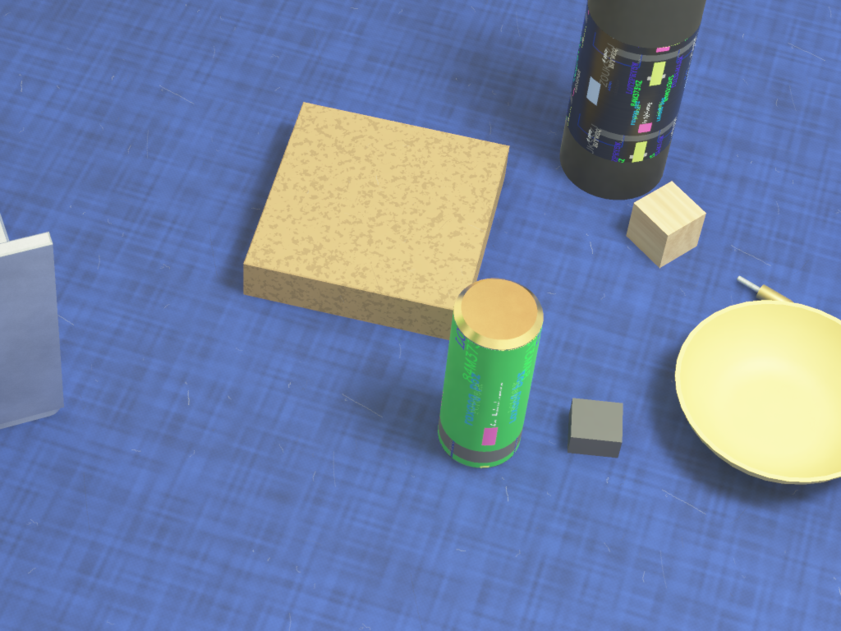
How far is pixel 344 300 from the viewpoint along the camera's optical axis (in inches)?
50.47

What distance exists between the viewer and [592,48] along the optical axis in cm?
128.4

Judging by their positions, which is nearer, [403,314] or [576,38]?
[403,314]

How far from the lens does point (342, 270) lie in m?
1.277

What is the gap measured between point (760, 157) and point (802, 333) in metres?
0.178

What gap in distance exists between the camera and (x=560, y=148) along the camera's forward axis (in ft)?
4.590

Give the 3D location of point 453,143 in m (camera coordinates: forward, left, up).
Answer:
(1.353, -0.023, 0.120)

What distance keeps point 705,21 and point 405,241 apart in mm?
350

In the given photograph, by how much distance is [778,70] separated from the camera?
4.813ft

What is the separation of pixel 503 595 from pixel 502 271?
0.825 ft

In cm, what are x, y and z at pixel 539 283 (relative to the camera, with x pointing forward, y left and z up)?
(132.6, -8.1, 2.2)

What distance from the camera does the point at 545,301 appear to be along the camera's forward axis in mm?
1316

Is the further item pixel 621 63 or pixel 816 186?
pixel 816 186

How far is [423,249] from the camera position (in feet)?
4.241

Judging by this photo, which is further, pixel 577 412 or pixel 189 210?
pixel 189 210

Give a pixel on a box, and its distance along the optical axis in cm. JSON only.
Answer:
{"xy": [375, 220], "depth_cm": 130.5}

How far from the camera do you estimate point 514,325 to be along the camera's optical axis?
1.132 m

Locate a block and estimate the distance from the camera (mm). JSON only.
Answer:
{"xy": [595, 428], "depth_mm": 1233}
